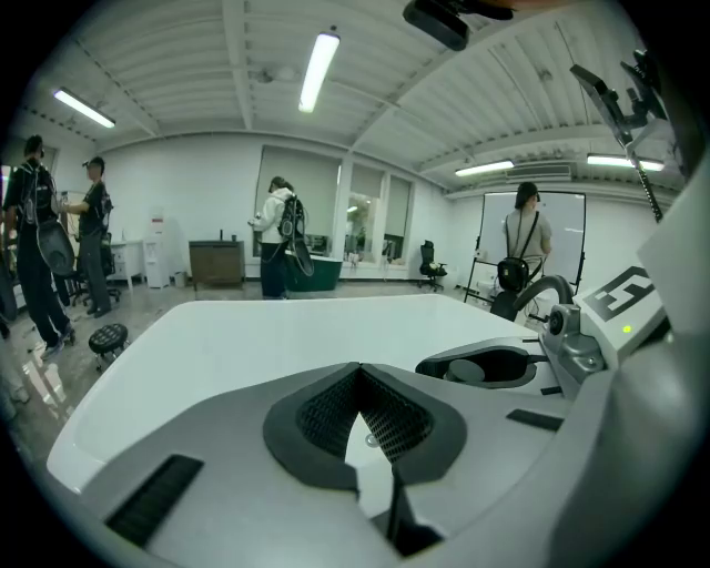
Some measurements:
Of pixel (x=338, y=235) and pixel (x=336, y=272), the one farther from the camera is pixel (x=338, y=235).
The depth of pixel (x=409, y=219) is 12.9 ft.
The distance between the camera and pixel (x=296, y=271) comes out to 8.3 ft.
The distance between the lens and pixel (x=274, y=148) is 8.1 ft.
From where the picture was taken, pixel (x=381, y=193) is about 11.7 ft away.
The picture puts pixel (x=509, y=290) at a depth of 3.7 ft.
